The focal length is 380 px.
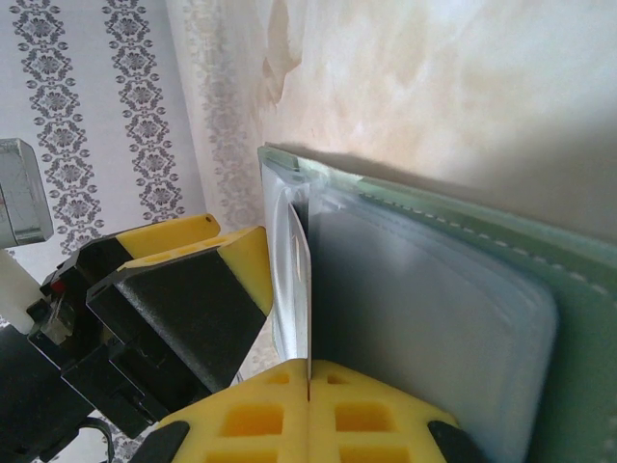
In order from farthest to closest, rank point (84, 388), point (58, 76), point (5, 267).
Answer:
point (58, 76)
point (5, 267)
point (84, 388)

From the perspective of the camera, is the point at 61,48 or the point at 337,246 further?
the point at 61,48

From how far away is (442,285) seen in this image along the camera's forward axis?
66mm

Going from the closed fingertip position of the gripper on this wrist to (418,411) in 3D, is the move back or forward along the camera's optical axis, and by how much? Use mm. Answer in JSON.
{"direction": "back", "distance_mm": 27}

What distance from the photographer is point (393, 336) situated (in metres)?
0.08

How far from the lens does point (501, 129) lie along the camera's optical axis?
50 mm

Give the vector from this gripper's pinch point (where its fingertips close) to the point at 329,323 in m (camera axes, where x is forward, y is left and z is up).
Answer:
(0.018, -0.005, 0.009)

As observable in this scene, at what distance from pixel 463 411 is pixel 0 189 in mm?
179

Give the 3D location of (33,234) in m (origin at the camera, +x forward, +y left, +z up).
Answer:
(0.157, 0.116, 0.000)

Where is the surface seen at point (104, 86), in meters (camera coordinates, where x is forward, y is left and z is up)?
(0.636, 0.346, 0.253)

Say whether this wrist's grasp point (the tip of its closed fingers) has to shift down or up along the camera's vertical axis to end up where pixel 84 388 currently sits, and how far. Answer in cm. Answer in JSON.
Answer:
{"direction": "down", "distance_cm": 2.3}

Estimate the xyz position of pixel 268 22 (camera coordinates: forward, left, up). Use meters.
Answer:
(0.134, 0.014, 0.076)

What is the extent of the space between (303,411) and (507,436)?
33 millimetres

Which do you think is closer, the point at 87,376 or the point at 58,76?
the point at 87,376

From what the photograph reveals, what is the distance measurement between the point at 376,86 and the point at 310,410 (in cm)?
6.3

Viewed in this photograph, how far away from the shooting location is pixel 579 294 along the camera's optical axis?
4.4cm

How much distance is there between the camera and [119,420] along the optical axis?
0.15 m

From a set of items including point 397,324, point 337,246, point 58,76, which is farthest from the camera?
point 58,76

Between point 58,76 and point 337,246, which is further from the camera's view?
point 58,76

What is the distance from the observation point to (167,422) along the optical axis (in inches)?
2.55

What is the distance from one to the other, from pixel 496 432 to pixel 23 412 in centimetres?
18.0

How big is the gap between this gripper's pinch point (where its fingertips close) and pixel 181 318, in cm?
6.2

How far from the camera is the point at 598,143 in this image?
0.128ft

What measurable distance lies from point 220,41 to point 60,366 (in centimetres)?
19.1

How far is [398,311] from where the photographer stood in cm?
7.9

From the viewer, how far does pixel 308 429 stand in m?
0.06

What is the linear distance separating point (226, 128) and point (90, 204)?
1.542 feet
